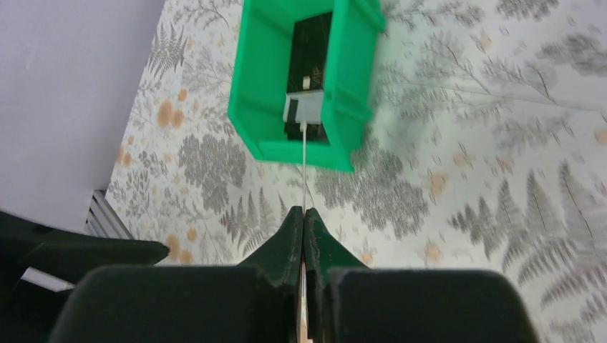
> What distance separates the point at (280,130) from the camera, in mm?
346 millimetres.
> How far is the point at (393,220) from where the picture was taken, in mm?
280 millimetres.
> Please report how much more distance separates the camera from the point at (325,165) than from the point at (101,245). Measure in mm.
85 millimetres.
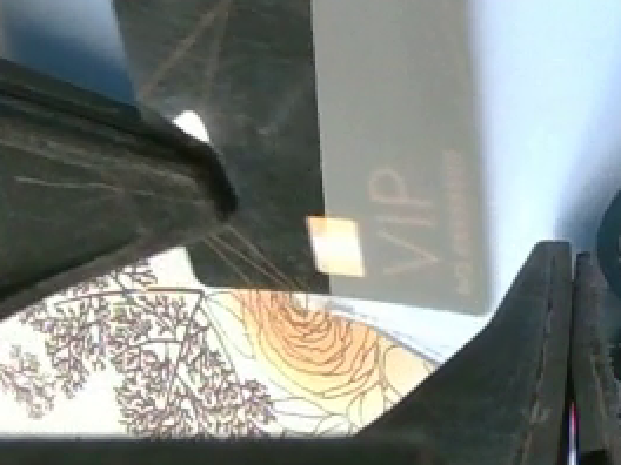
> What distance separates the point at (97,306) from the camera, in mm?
242 millimetres.
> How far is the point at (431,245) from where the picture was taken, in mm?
159 millimetres.
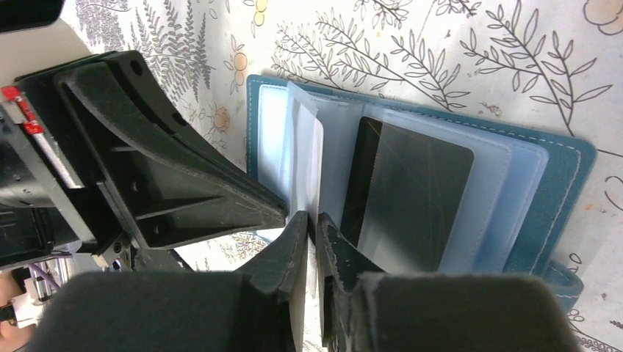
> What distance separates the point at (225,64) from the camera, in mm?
207 millimetres.
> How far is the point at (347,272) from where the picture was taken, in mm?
79 millimetres.
